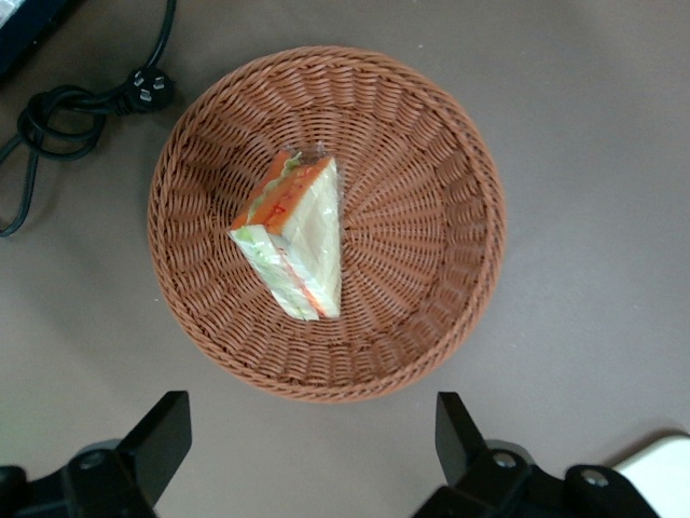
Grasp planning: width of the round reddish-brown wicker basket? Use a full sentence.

To fit around the round reddish-brown wicker basket, the fingers should spread 28.8 cm.

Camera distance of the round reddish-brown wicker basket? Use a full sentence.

The range from the camera to the round reddish-brown wicker basket is 36.8 cm.

